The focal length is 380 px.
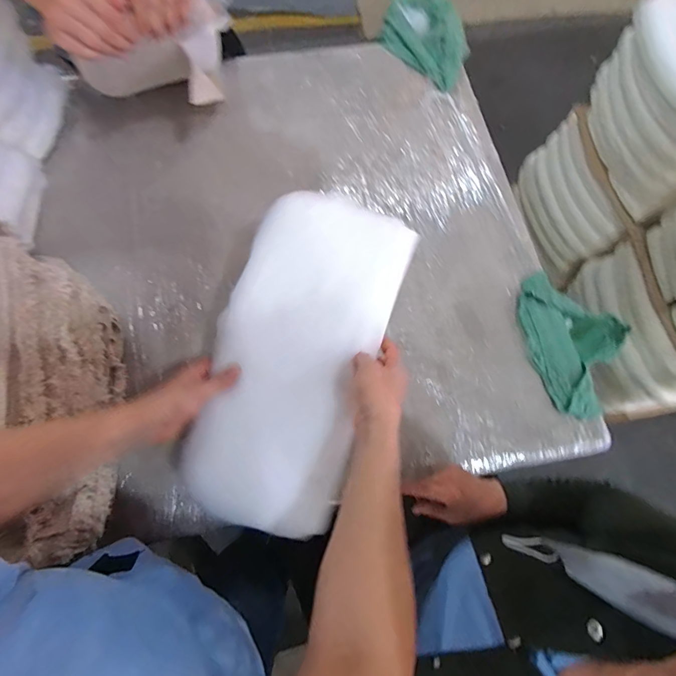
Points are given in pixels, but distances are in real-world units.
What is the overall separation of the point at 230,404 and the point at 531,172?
1.428 meters

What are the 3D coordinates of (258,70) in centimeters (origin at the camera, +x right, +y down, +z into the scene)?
(-18.5, -62.4, 88.0)

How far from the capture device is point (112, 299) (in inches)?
26.73

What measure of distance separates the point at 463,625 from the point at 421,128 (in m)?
0.899

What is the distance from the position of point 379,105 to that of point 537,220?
2.884ft

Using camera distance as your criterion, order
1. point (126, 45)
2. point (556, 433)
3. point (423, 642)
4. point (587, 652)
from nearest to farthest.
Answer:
point (587, 652)
point (423, 642)
point (126, 45)
point (556, 433)

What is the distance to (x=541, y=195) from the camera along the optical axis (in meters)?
1.395

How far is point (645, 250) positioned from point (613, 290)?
5.17 inches

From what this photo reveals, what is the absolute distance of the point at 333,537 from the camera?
0.394 m

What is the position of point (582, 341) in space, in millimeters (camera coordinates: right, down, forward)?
(506, 8, 780)

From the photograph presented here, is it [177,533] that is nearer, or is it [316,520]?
[316,520]

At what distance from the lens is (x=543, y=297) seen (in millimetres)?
704

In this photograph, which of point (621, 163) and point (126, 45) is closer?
point (126, 45)

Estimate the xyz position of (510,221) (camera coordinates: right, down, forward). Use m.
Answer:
(0.354, -0.239, 0.774)

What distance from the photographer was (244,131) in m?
0.813

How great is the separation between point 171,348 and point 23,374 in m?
0.219

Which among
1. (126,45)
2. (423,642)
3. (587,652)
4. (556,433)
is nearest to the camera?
(587,652)

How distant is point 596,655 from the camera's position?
14.32 inches

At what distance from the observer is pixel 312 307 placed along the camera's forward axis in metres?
0.528

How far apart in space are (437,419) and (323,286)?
301 millimetres

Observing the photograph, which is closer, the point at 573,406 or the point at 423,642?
the point at 423,642

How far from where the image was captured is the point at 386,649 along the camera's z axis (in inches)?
12.49

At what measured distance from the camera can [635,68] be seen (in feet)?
3.114
